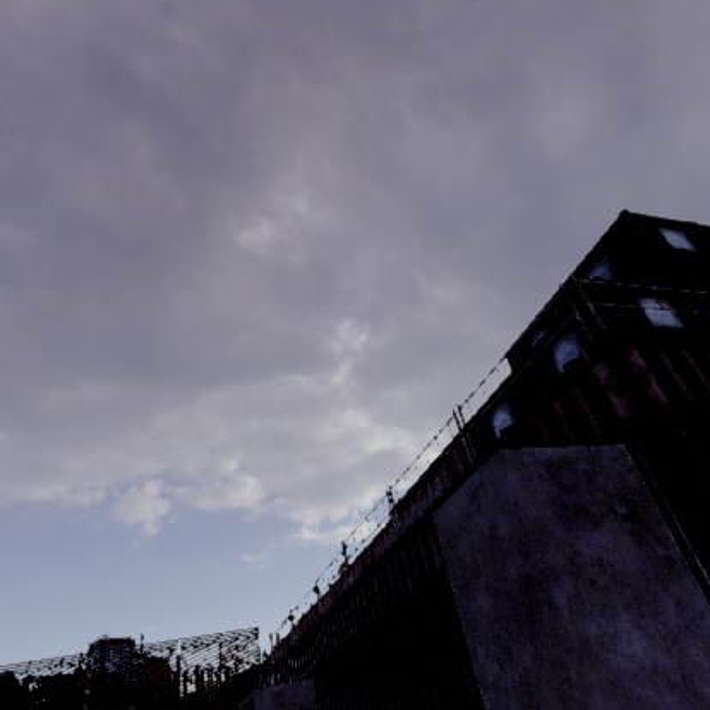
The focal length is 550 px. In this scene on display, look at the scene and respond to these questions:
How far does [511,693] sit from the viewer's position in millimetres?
1951

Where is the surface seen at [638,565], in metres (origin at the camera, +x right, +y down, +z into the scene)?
(0.97, 0.70, 1.92)

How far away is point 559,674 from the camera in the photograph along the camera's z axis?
5.69 ft

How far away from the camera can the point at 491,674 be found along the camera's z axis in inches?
81.2

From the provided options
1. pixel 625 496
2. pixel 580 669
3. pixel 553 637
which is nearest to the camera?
pixel 580 669

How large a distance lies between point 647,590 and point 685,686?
264mm

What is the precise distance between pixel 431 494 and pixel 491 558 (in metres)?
15.6

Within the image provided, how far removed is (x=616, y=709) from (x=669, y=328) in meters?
10.8

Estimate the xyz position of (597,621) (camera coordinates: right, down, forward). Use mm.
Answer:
(749, 808, 1754)

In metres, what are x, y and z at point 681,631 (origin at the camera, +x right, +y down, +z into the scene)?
(1.05, 0.87, 1.82)

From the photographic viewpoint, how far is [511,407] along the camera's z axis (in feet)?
44.3

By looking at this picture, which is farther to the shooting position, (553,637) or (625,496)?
(625,496)

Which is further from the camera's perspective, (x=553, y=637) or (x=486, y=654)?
(x=486, y=654)

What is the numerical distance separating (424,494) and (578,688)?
1636cm

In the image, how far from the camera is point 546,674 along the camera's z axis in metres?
1.79

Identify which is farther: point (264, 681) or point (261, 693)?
point (264, 681)

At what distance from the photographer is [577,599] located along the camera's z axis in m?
1.78

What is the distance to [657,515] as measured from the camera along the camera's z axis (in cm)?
208

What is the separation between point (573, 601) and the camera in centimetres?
177

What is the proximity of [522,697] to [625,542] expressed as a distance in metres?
0.61

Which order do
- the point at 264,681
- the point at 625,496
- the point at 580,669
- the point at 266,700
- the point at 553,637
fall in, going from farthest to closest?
the point at 264,681, the point at 266,700, the point at 625,496, the point at 553,637, the point at 580,669

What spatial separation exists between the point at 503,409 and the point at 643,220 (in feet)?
19.6

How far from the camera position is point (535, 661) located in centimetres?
184
